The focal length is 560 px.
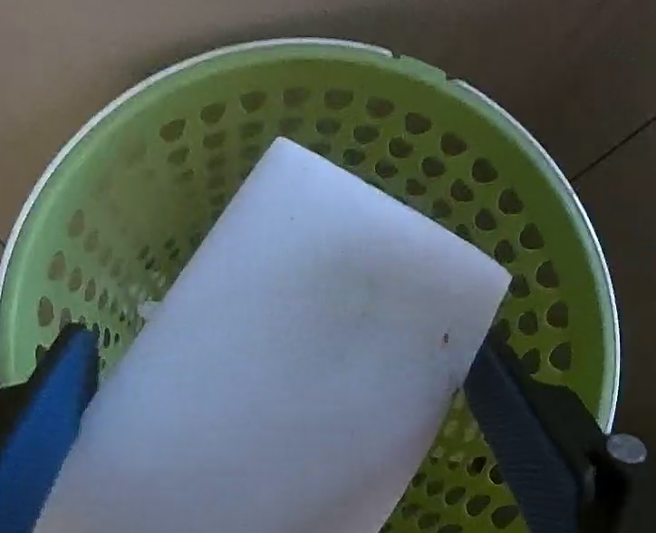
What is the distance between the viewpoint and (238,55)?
22.3 cm

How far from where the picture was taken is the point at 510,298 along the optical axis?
0.300 m

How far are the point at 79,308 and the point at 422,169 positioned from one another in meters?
0.195

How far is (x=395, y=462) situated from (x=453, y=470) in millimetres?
233

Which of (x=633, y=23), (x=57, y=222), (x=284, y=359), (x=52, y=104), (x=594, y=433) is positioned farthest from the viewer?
(x=633, y=23)

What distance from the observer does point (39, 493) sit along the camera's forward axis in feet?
0.262

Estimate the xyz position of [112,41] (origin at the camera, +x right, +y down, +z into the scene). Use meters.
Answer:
(-0.089, -0.092, 0.206)

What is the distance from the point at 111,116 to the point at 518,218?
198 mm

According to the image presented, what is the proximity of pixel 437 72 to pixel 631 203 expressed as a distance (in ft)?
0.891

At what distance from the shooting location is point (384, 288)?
0.353 feet

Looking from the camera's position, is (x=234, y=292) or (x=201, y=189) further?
(x=201, y=189)

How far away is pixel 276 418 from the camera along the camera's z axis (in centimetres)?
10.0

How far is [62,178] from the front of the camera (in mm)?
200

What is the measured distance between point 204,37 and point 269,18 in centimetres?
3.1

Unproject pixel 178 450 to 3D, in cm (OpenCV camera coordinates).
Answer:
(-2.7, 3.5, 9.7)

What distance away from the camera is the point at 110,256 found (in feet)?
0.932

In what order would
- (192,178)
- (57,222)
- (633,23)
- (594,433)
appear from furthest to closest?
(633,23) > (192,178) > (57,222) > (594,433)

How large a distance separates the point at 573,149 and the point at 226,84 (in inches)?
13.63

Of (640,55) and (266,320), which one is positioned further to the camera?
(640,55)

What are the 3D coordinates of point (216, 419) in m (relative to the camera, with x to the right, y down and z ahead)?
(-0.020, 0.029, 0.099)

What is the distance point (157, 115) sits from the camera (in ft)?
0.733

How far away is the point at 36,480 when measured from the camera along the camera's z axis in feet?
0.263

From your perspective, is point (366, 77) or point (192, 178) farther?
point (192, 178)
